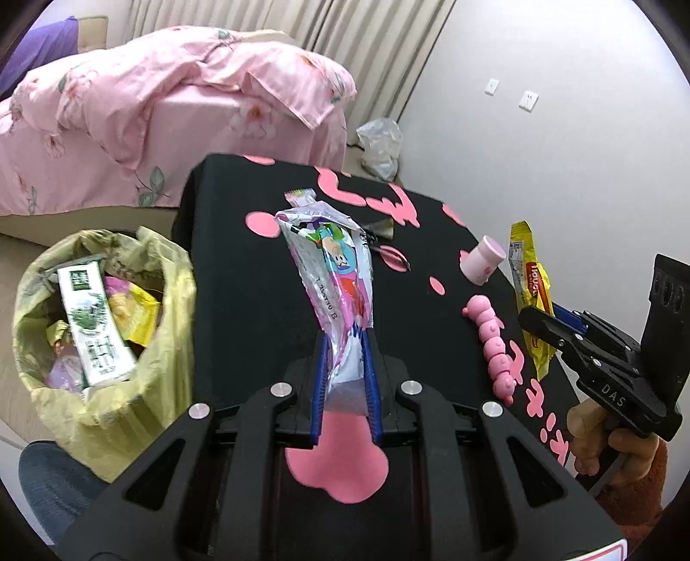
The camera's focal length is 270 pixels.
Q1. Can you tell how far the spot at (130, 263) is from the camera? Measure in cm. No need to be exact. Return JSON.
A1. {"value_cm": 22}

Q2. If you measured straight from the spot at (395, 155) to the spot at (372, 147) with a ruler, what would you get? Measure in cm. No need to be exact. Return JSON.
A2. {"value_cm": 18}

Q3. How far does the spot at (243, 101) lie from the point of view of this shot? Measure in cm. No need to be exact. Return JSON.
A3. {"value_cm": 40}

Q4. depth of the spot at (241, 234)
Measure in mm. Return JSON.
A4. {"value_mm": 257}

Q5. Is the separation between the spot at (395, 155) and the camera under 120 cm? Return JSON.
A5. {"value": false}

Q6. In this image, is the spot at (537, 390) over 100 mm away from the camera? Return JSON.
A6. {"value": true}

